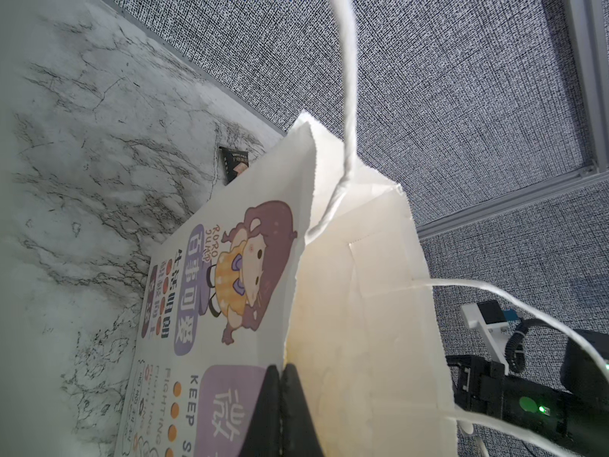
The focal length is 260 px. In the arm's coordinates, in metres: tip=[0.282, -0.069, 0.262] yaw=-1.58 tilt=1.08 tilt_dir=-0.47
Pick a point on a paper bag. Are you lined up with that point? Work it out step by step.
Paper bag: pixel (252, 299)
Going straight down, the gripper lands at: (231, 377)
Gap right in the image ≈ 0.001 m
Gap up in the image ≈ 0.030 m
Image right, in the arm's axes = (cos(yaw), sin(yaw)) = (cos(-1.58), sin(-1.58)) = (-0.009, -1.000)
Image up, in the arm's axes = (-sin(yaw), cos(yaw)) = (1.000, -0.009)
Move = gap right × image right + gap up × image up = 0.001 × (-0.009, -1.000) + 0.030 × (1.000, -0.009) = (0.030, -0.001) m
Goal = tip + move = (0.282, -0.069) + (0.030, -0.001) = (0.312, -0.070) m
Distance to move = √(0.030² + (-0.001)²) = 0.030 m
Lined up (within 0.02 m)? 0.030 ≥ 0.02, so no
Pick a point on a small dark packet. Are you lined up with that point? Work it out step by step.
Small dark packet: pixel (234, 157)
Going straight down, the gripper lands at: (231, 377)
Gap right in the image ≈ 0.103 m
Gap up in the image ≈ 0.303 m
Image right, in the arm's axes = (cos(yaw), sin(yaw)) = (cos(-1.58), sin(-1.58)) = (-0.009, -1.000)
Image up, in the arm's axes = (-sin(yaw), cos(yaw)) = (1.000, -0.009)
Move = gap right × image right + gap up × image up = 0.103 × (-0.009, -1.000) + 0.303 × (1.000, -0.009) = (0.302, -0.106) m
Goal = tip + move = (0.282, -0.069) + (0.302, -0.106) = (0.584, -0.175) m
Distance to move = √(0.302² + (-0.106)²) = 0.320 m
Lined up (within 0.02 m)? 0.320 ≥ 0.02, so no
